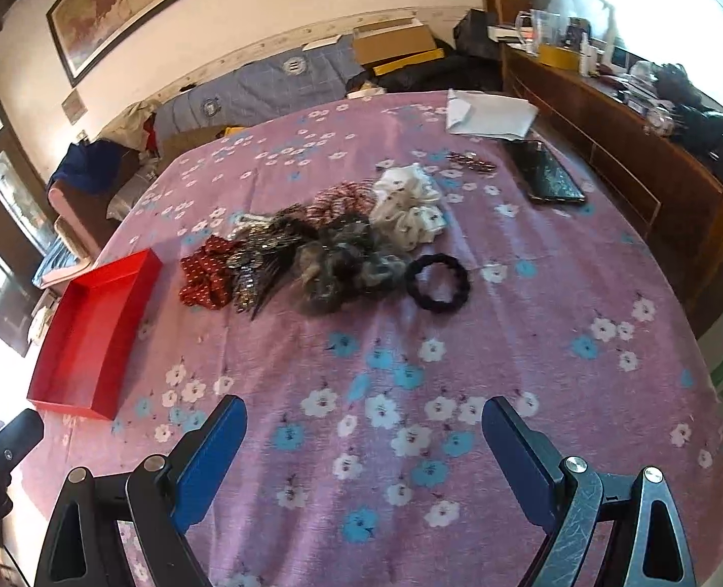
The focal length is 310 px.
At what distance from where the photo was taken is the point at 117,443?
0.715 feet

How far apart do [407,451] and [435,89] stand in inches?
51.92

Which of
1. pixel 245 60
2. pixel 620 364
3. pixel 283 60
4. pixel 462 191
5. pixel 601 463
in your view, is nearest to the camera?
pixel 601 463

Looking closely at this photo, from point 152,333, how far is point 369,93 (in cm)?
113.6

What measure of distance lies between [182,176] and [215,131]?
120.0cm

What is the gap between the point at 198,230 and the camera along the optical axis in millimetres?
412

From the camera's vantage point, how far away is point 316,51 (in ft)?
4.073

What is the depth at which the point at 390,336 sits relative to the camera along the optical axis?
0.241 metres

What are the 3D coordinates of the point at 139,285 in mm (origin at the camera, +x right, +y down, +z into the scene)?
(-285, -14, 326)

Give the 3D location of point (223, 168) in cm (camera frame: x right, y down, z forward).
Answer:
(-27.6, -25.2, 54.5)

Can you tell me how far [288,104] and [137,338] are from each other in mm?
1541

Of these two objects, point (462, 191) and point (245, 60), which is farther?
point (245, 60)

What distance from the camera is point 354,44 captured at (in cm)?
99.1

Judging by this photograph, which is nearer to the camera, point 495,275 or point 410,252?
point 495,275

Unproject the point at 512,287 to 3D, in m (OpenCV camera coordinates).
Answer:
(0.130, -0.006, 0.246)

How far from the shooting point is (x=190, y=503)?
2.33 inches

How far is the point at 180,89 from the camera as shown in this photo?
60.66 inches

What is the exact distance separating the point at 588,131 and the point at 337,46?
1.334 m

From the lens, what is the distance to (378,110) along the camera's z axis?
21.63 inches

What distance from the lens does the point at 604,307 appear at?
213 millimetres

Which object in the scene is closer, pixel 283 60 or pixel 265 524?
pixel 265 524

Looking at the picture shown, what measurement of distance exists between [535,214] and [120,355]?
19.43 inches

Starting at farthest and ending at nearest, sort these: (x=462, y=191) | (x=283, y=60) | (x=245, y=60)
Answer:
(x=245, y=60)
(x=283, y=60)
(x=462, y=191)
